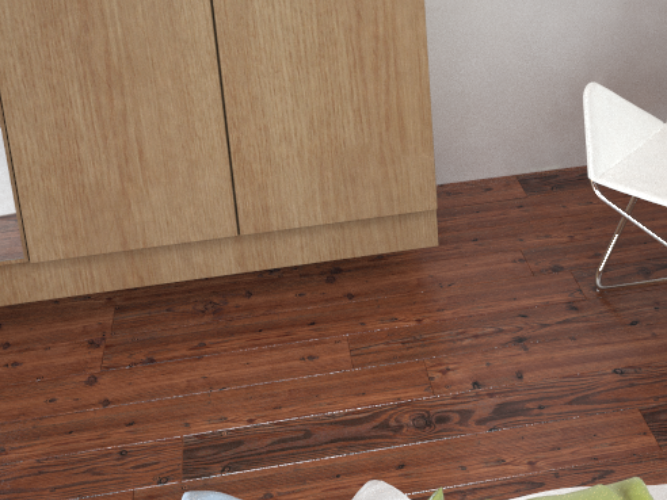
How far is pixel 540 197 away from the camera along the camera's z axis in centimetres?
317

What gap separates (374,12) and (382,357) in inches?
28.6

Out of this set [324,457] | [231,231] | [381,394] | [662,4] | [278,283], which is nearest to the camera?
[324,457]

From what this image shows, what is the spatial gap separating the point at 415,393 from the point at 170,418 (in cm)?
49

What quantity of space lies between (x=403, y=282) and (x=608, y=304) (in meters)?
0.48

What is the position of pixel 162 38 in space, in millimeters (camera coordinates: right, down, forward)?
(-352, -429, 2416)

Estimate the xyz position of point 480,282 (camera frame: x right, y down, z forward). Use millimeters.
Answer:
(344, 75, 2814)

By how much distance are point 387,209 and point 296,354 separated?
36 cm

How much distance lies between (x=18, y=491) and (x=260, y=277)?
2.65ft

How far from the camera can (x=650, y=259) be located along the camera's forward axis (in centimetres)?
283

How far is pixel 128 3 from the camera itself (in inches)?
93.5

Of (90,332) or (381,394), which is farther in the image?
(90,332)

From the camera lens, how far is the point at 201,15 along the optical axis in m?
2.40

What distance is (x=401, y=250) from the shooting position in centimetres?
273

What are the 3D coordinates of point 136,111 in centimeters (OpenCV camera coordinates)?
(-41, -29, 249)

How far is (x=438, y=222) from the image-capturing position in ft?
10.2

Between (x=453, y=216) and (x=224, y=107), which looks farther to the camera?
(x=453, y=216)

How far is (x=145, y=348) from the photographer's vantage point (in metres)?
2.71

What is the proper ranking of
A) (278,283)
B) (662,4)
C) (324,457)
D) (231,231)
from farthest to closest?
(662,4) > (278,283) > (231,231) > (324,457)

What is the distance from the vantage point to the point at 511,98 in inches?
126

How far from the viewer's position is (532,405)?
2.39m

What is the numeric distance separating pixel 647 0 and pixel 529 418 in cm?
132
